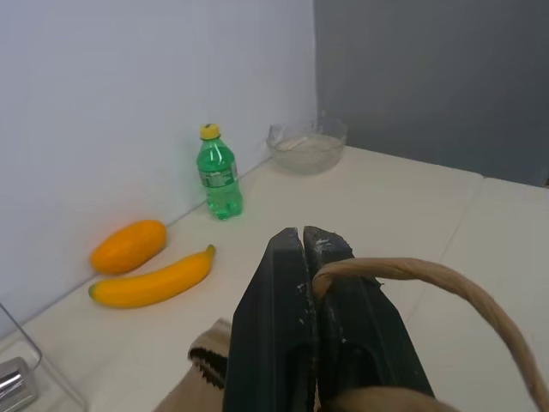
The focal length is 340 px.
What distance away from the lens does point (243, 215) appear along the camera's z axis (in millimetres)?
611

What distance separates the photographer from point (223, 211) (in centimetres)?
58.9

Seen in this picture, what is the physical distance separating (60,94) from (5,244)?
201 mm

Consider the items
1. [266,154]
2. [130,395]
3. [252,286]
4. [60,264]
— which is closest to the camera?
[252,286]

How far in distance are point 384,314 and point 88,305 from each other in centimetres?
50.5

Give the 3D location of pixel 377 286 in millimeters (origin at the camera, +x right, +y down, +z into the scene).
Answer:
(20, 15, 67)

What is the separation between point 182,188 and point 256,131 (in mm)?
214

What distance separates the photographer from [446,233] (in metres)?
0.506

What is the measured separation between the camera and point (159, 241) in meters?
0.526

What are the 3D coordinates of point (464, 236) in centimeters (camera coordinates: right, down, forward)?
(27.7, 4.0, 49.8)

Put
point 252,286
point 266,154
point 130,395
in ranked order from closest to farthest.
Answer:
point 252,286
point 130,395
point 266,154

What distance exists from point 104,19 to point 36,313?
0.410 meters

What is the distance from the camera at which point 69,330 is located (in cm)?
43.2

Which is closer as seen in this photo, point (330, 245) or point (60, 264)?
point (330, 245)

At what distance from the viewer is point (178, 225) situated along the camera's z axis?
60.2 centimetres

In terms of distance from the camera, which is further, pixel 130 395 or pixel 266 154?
pixel 266 154

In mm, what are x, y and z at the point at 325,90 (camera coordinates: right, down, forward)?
(127, -304, 870)

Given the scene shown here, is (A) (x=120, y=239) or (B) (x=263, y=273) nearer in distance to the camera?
(B) (x=263, y=273)

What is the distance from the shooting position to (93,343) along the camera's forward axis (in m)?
0.414

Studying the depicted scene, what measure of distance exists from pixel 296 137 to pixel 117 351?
1.912 feet

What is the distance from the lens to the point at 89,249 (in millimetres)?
513

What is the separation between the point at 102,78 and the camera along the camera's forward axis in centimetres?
46.1

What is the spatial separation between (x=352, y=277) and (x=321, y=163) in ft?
2.181
